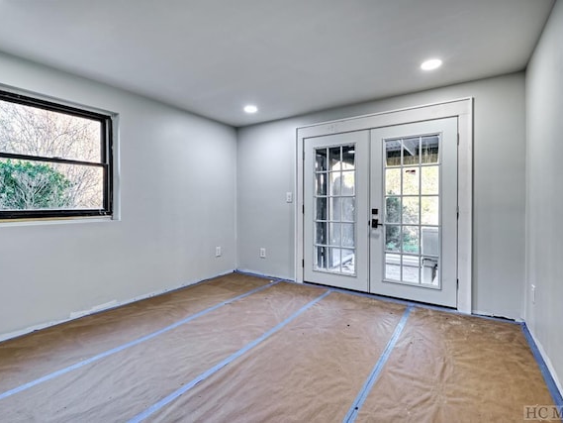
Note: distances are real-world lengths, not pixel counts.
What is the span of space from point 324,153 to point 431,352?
264 cm

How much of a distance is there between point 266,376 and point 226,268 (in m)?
2.82

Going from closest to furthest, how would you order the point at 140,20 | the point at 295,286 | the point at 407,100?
the point at 140,20
the point at 407,100
the point at 295,286

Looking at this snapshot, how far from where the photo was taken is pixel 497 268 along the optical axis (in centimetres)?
297

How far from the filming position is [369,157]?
364 cm

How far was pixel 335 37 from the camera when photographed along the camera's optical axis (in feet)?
7.42

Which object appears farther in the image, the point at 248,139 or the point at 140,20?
the point at 248,139

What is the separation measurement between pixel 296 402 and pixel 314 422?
178 millimetres

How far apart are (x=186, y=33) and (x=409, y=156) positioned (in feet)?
8.57

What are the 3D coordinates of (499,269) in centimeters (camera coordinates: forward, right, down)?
(296, 216, 58)

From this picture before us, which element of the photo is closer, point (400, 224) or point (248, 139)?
point (400, 224)

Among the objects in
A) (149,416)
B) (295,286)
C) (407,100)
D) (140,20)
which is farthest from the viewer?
(295,286)

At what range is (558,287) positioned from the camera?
1.89 metres

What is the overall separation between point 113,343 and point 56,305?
2.74 feet

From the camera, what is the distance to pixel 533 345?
7.92 ft

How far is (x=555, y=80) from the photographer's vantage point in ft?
6.45

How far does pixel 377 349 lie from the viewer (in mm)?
2359

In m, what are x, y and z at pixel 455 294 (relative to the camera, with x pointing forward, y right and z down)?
(3.18, 1.86, 0.89)

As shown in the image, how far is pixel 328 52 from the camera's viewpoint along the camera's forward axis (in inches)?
98.5

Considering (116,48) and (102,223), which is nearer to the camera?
(116,48)

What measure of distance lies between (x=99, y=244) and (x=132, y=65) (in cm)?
183

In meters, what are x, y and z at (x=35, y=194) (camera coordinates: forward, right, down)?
(2.64, -2.30, -0.16)

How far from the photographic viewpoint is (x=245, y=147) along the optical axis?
471 centimetres
